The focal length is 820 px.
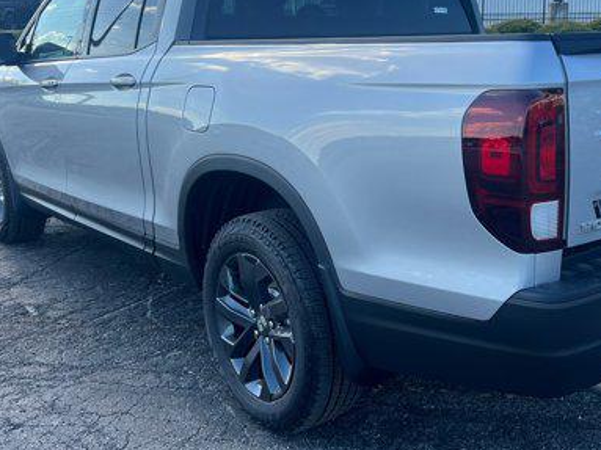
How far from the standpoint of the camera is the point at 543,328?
85.6 inches

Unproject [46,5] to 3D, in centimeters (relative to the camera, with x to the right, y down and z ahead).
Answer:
(-158, -137, 521)

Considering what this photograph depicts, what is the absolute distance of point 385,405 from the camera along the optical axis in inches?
134

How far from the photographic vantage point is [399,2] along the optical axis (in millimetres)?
4162

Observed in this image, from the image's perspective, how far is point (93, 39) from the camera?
14.4 ft

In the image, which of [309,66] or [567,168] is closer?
[567,168]

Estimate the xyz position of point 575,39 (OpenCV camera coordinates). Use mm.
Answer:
(762, -514, 2200)

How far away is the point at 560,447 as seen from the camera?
2999 millimetres

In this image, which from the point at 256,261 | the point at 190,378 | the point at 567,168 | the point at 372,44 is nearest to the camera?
the point at 567,168

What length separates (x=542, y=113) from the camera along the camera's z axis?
2139 millimetres

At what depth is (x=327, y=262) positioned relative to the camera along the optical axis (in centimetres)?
273

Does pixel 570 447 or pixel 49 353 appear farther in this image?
pixel 49 353

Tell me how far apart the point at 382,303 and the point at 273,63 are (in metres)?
0.96

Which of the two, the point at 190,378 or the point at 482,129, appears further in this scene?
the point at 190,378

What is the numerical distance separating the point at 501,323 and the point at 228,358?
1437 millimetres

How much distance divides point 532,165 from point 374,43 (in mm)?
708

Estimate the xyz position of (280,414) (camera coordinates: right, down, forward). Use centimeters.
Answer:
(-7, 69, 305)

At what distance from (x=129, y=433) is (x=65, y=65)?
215 cm

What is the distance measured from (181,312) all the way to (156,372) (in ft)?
2.50

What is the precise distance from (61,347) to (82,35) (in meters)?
1.67

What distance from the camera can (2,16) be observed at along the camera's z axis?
1385 inches

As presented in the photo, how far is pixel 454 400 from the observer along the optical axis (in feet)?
11.1

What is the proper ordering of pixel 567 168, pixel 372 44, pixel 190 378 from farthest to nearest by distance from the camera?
pixel 190 378 → pixel 372 44 → pixel 567 168
